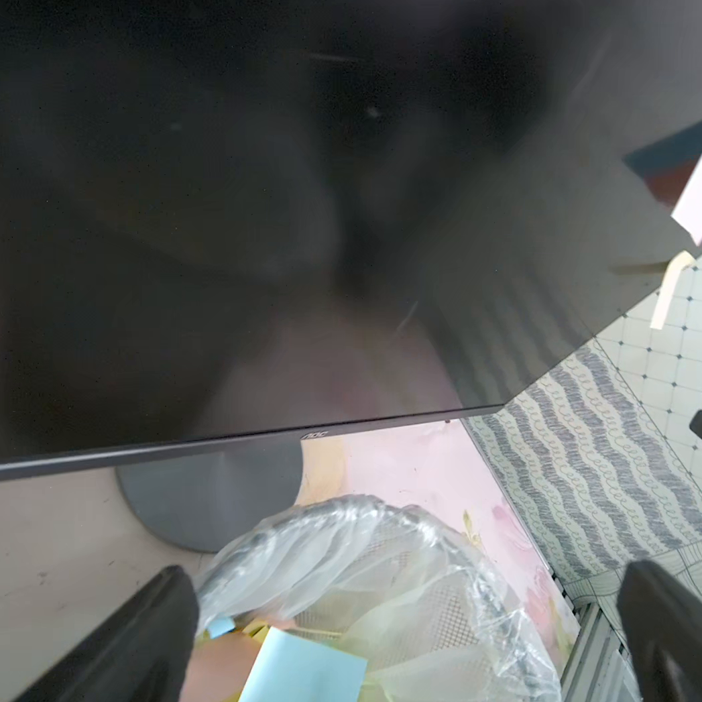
To line the gripper up with the black monitor, it needs to move 7.4 cm to the left.
The gripper's remaining advance to be level with the black monitor is 9.1 cm.
